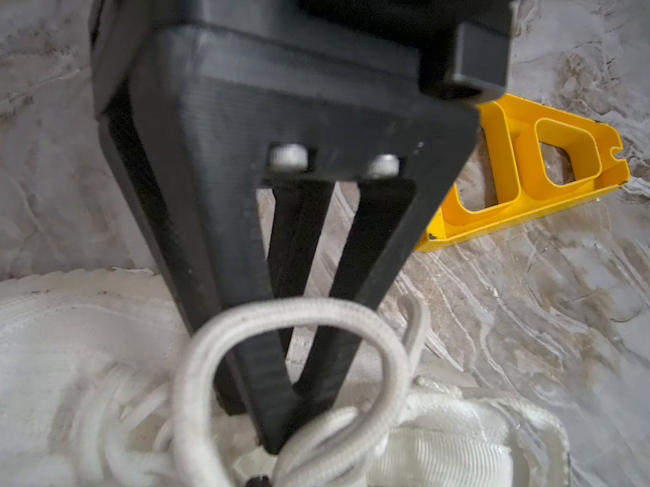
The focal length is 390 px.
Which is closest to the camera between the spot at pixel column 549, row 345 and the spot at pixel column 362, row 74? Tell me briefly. The spot at pixel column 362, row 74, by the look of it.
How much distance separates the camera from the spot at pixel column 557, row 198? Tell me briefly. Approximately 0.222 meters.
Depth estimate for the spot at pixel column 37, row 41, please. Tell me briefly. It's roughly 0.188 meters from the lens.
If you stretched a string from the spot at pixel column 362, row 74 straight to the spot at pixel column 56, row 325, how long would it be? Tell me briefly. roughly 0.110 meters
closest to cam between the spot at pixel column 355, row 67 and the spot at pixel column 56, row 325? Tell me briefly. It's the spot at pixel column 355, row 67.
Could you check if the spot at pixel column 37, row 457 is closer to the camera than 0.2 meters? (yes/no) yes
